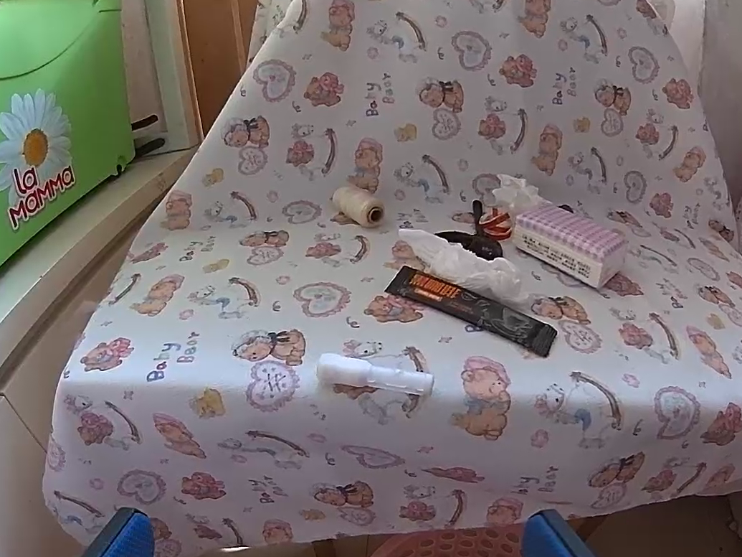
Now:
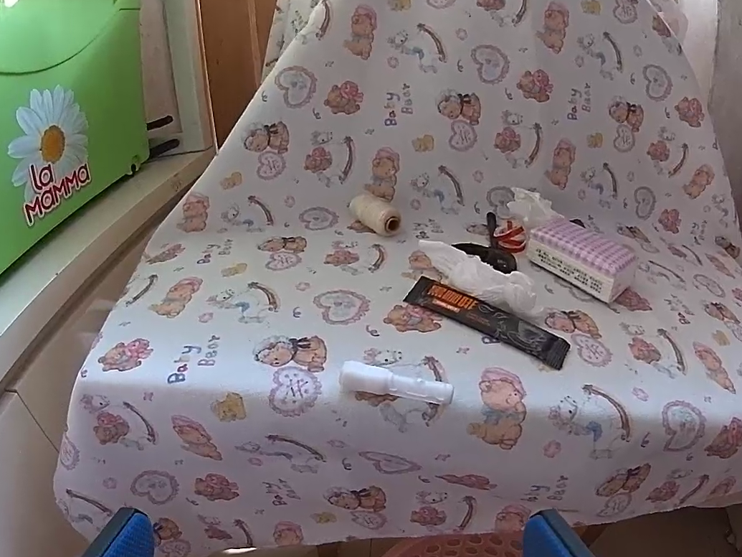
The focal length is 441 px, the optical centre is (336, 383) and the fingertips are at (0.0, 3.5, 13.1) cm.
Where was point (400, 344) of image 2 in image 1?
[380, 335]
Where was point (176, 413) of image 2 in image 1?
[157, 411]
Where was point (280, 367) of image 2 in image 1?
[258, 361]
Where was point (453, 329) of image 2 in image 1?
[435, 318]
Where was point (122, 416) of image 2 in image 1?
[106, 416]
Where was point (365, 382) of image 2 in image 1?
[342, 374]
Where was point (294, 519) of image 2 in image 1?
[282, 517]
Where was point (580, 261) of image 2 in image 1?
[567, 246]
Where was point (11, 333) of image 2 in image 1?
out of view
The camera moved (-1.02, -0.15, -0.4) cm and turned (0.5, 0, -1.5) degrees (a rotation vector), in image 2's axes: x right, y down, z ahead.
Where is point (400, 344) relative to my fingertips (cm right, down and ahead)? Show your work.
Same point in image 1: (380, 335)
Lens distortion: small
With the camera's turn undone = (380, 335) rotated by (-0.5, 0, 1.5) degrees = (381, 340)
Parallax in x = 381 − 400 = -19 px
Pixels from centre = 381 − 336 = 45 px
Depth = (focal length × move right − pixels from centre × move ahead) / parallax = (441 × (-1.02) − 45 × (-0.4)) / (-19) = (-449.82 − (-18)) / (-19) = -431.82 / (-19) = 22.7 cm
Right of the camera = (x − centre x) × depth / focal length = (400 − 336) × 22.7 / 441 = 3.3 cm
Down from the camera = (y − centre y) × depth / focal length = (344 − 383) × 22.7 / 441 = -2.0 cm
From the fingertips = (right, down, depth) − fingertips = (3.3, -2.0, 22.7) − (0.0, 3.5, 13.1) = (3.3, -5.5, 9.6) cm
Would closing now pinch that exact spot? no
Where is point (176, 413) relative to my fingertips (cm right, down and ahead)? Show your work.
Same point in image 1: (157, 411)
Lens distortion: too large to triangulate
Depth by eye ≈ 22.2 cm
Right of the camera ≈ -8.4 cm
Down from the camera ≈ 1.6 cm
From the fingertips = (right, down, depth) − fingertips = (-8.4, 1.6, 22.2) − (0.0, 3.5, 13.1) = (-8.4, -1.9, 9.1) cm
Would closing now pinch that exact spot? no
